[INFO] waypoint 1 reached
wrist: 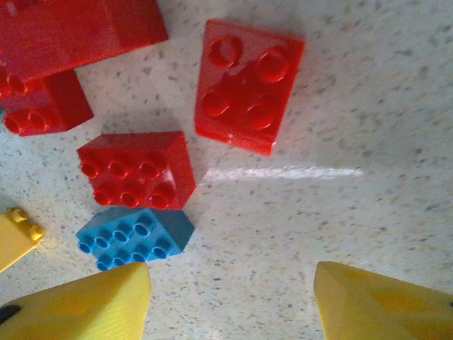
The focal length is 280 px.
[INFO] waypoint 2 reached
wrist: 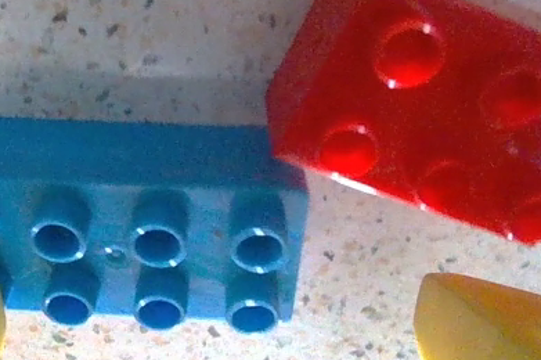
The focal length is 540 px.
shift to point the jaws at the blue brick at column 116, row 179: 1 inch to the left, 1 inch up
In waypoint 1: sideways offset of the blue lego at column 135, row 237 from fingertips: 2 inches to the left
